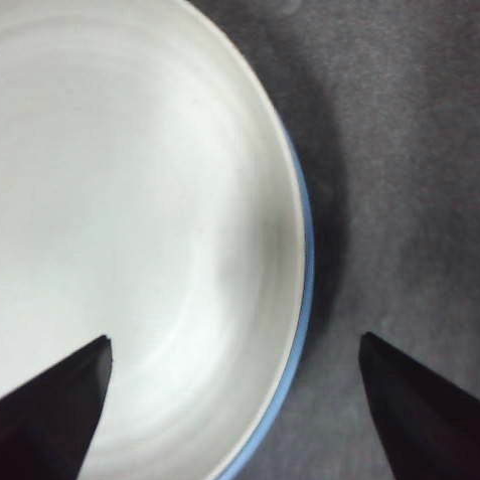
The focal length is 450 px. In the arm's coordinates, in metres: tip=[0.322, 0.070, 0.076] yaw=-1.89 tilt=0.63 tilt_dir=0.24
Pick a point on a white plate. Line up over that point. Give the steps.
White plate: at (87, 222)
Where the gripper would land: (271, 341)
Gap right in the image ≈ -0.084 m
Gap up in the image ≈ 0.047 m
Image right, in the arm's axes = (cos(yaw), sin(yaw)) = (cos(-1.89), sin(-1.89)) = (-0.314, -0.949)
Image up, in the arm's axes = (-sin(yaw), cos(yaw)) = (0.949, -0.314)
Move = gap right × image right + gap up × image up = -0.084 × (-0.314, -0.949) + 0.047 × (0.949, -0.314) = (0.071, 0.065) m
Target = tip + move = (0.322, 0.070) + (0.071, 0.065) = (0.393, 0.135) m
Distance to move = √(0.071² + 0.065²) = 0.096 m
Lined up already (within 0.02 m)? 0.096 ≥ 0.02, so no
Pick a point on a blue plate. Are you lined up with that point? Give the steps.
Blue plate: at (306, 262)
Where the gripper would land: (271, 341)
Gap right in the image ≈ 0.012 m
Gap up in the image ≈ 0.026 m
Image right, in the arm's axes = (cos(yaw), sin(yaw)) = (cos(-1.89), sin(-1.89)) = (-0.314, -0.949)
Image up, in the arm's axes = (-sin(yaw), cos(yaw)) = (0.949, -0.314)
Move = gap right × image right + gap up × image up = 0.012 × (-0.314, -0.949) + 0.026 × (0.949, -0.314) = (0.021, -0.020) m
Target = tip + move = (0.322, 0.070) + (0.021, -0.020) = (0.343, 0.050) m
Distance to move = √(0.021² + (-0.020)²) = 0.029 m
Lined up (within 0.02 m)? 0.029 ≥ 0.02, so no
